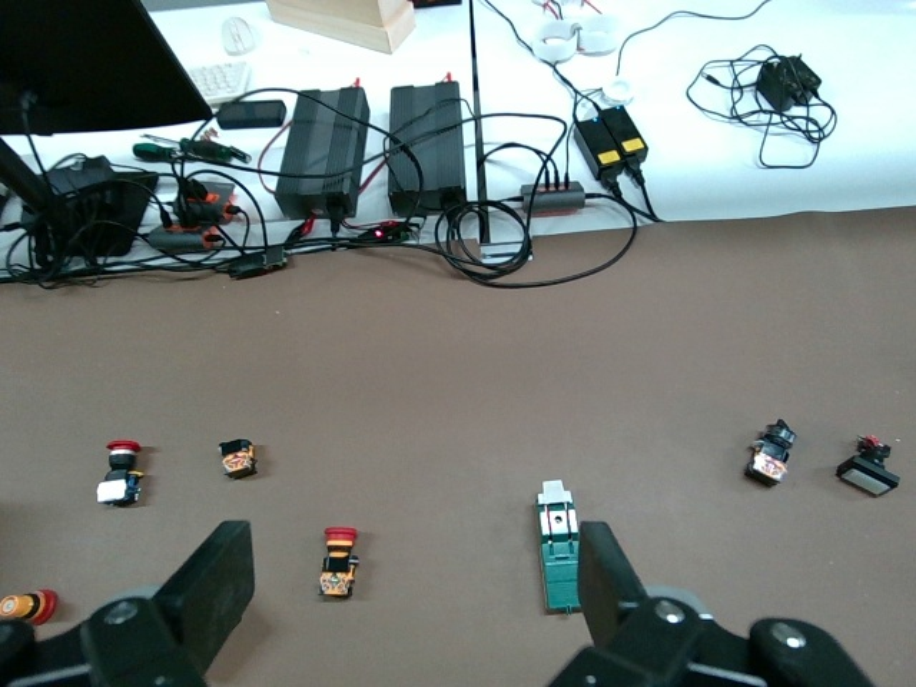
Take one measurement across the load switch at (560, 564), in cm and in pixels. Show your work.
Actual size ≈ 13.9 cm
Edge pixels: (554, 481), (565, 612)
Apparent size = √((565 − 554)² + (612 − 481)²) = 131 px
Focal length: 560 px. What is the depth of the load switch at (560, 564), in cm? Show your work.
Depth = focal length × actual size ÷ apparent size = 560 × 13.9 ÷ 131 = 59.4 cm
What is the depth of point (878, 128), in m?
0.91
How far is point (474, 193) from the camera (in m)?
0.90
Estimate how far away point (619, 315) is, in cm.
78.0
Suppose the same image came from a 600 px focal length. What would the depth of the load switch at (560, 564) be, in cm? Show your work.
Depth = focal length × actual size ÷ apparent size = 600 × 13.9 ÷ 131 = 63.7 cm
